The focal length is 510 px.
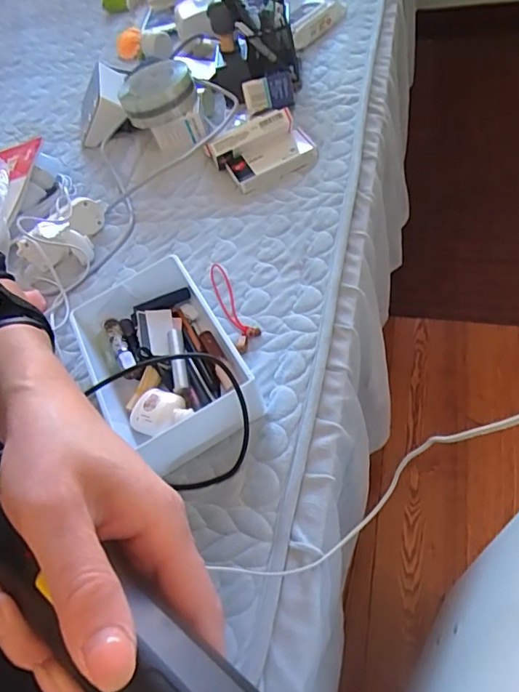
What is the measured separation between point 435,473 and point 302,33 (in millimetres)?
832

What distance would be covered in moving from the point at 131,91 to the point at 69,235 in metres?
0.283

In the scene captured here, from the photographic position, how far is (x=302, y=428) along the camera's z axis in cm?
50.2

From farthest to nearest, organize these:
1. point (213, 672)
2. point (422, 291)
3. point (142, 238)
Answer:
point (422, 291) → point (142, 238) → point (213, 672)

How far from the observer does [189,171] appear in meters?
0.792

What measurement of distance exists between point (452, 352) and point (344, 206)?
1.670 ft

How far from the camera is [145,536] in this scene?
185 mm

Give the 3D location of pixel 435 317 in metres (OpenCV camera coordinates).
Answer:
(0.380, -0.062, 1.099)

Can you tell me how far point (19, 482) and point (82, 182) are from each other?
78.6 centimetres

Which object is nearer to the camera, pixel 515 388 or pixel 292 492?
pixel 292 492

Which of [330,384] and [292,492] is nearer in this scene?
[292,492]

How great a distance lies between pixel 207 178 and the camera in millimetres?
777

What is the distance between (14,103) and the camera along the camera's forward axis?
105.4cm

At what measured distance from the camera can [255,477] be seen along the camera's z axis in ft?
1.584

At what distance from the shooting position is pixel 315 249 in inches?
24.89

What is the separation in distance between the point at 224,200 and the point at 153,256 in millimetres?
131

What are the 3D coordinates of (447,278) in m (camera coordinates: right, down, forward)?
(0.418, -0.150, 1.130)

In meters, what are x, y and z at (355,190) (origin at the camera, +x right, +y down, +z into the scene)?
(0.127, -0.207, 0.675)

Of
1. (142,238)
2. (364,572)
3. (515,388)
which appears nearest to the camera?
(142,238)

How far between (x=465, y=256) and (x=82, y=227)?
0.834 meters

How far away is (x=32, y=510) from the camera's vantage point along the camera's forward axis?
174 mm

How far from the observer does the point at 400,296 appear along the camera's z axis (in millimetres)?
1115

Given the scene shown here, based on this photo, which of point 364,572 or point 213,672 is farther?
point 364,572
